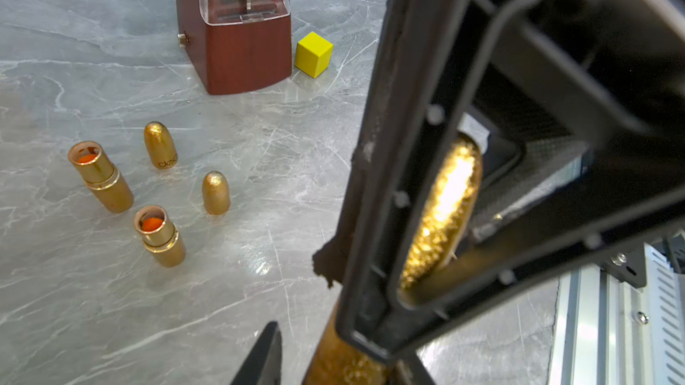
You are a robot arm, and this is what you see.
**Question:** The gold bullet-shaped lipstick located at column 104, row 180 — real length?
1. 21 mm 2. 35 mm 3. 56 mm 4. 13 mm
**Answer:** 3

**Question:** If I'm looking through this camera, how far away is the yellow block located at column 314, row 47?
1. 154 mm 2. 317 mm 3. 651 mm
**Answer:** 2

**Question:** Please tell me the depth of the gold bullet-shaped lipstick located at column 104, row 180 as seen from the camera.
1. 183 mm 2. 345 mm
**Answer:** 1

